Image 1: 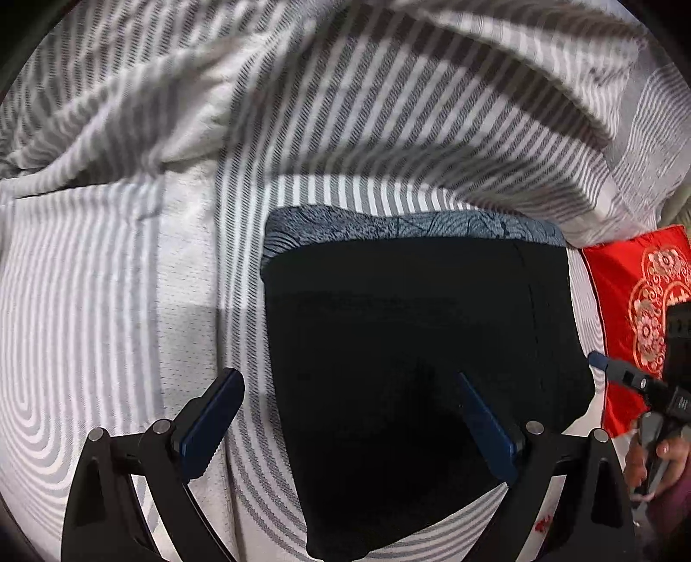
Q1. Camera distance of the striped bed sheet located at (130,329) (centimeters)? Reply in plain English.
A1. About 13.8cm from the camera.

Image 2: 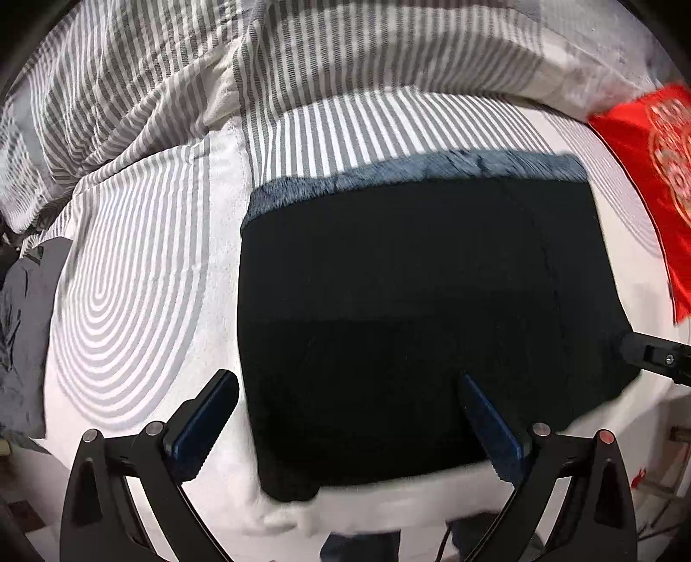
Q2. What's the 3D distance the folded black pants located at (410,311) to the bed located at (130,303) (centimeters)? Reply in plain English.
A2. Just about 26.5cm.

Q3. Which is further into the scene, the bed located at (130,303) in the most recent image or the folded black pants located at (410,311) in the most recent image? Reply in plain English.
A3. The bed, I'd say.

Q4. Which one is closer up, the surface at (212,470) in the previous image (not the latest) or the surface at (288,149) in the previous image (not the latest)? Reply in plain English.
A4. The surface at (212,470) in the previous image (not the latest) is nearer the lens.

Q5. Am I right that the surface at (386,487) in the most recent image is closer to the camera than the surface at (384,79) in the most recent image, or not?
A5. yes

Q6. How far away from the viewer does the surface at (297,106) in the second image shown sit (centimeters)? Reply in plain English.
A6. Close to 27.3cm.

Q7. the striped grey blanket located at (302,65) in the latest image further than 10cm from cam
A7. yes

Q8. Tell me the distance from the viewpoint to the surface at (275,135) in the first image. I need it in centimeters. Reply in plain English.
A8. 17.6cm or so.

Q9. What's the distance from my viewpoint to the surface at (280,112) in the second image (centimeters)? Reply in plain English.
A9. Around 27.6cm.

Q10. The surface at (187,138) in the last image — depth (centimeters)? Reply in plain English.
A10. Roughly 26.4cm.

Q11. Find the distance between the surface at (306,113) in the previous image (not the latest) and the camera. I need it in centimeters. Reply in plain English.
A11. I'd estimate 15.7cm.

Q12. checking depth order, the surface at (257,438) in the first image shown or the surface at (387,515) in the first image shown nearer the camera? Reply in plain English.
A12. The closer one is the surface at (387,515) in the first image shown.

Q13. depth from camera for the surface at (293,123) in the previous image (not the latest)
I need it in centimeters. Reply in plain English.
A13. Maybe 16.4cm.

